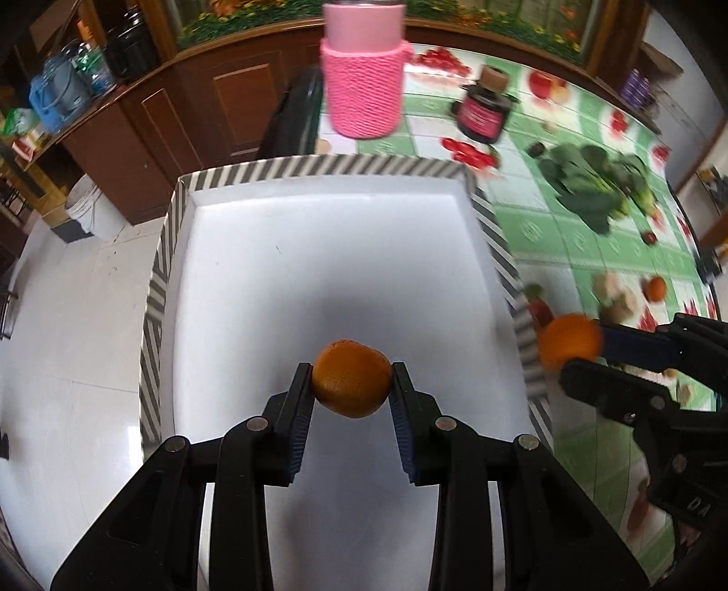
**Compare the depth of the tray seen at (319, 255) and point (369, 389); which is closer to the camera?**
Point (369, 389)

**What's the camera's distance to the dark jar seen at (482, 112)?**
22.1 centimeters

**does point (387, 425) exceed 7.4 centimeters in distance from the camera**
Yes

